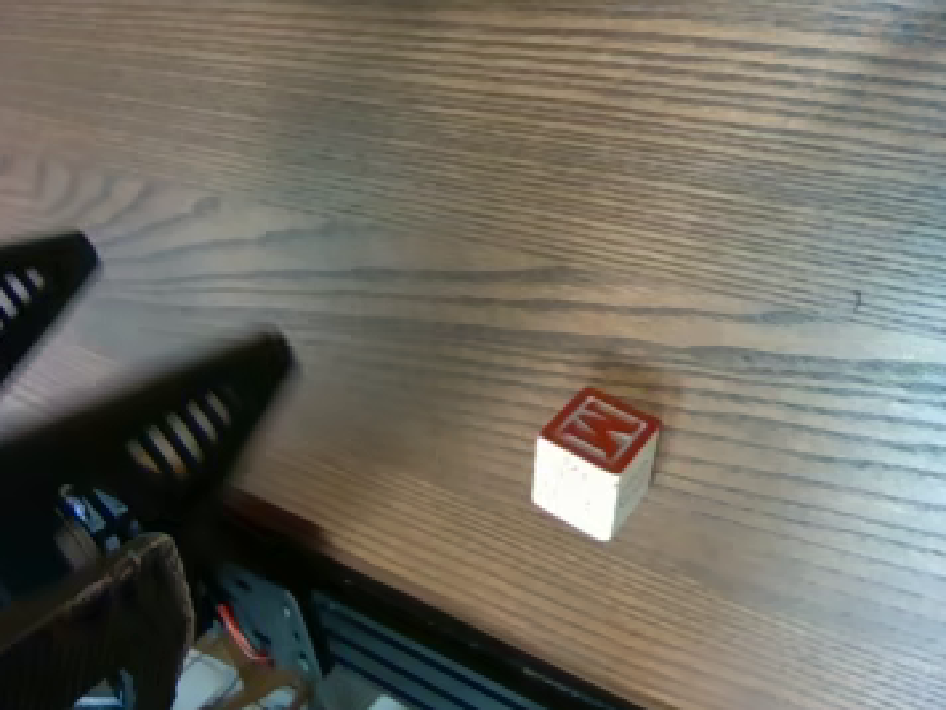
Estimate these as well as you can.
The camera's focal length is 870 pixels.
- How far must the end effector move forward until its tips are level with the red-faced cube seen at <596, 445>? A rough figure will do.
- 15 centimetres from the fingertips.
